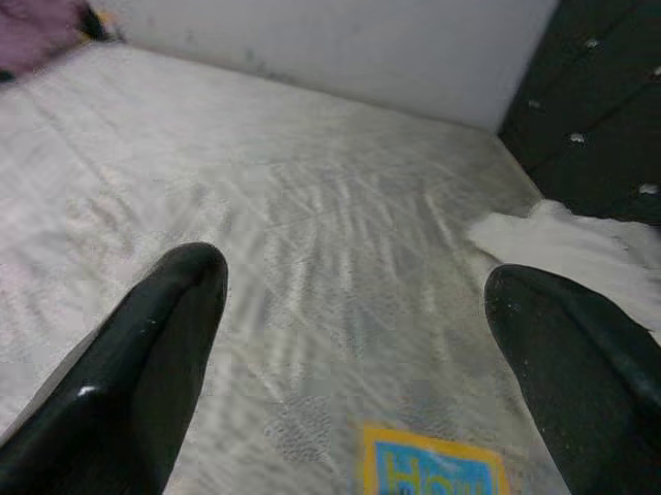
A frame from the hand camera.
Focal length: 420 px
<question>How far does point [317, 143] lie from the point of view of this shot? A rough figure will do. Tell me briefly.</question>
<answer>The z-distance from the camera to point [317, 143] is 1.04 meters.</answer>
<question>Guess how far point [101, 210] is from the lens. A rough figure will do. Tell me briefly.</question>
<answer>The distance from the camera to point [101, 210] is 0.66 meters.</answer>
<question>Which one is farther, camera-wise: point [103, 39] or point [523, 322]? Tell me briefly.</question>
<answer>Between point [103, 39] and point [523, 322], the more distant from the lens is point [103, 39].</answer>
<question>Determine whether point [122, 201] is positioned at a distance of less than 0.9 meters from the camera.</question>
<answer>yes</answer>
<question>What distance is point [199, 374] from the camera at? A rough figure will do. Tell me briefly.</question>
<answer>Along the camera's viewing axis, point [199, 374] is 0.09 meters out.</answer>
